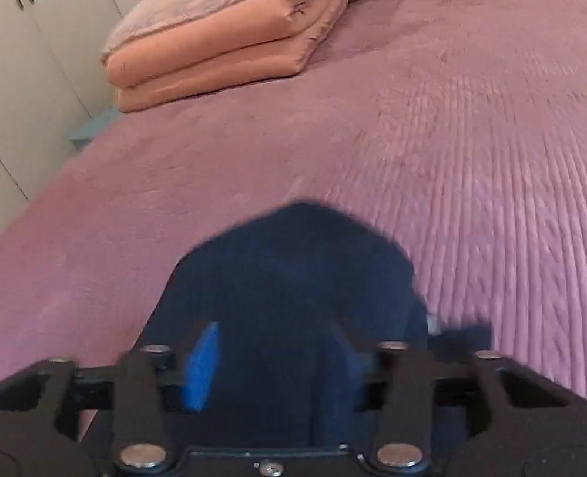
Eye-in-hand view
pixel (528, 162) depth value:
18.3 inches
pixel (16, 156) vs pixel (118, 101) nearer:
pixel (118, 101)
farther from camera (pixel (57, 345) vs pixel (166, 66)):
pixel (166, 66)
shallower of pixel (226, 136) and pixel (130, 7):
pixel (226, 136)
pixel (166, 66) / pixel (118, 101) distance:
10.1 inches
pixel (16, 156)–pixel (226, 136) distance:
48.5 inches
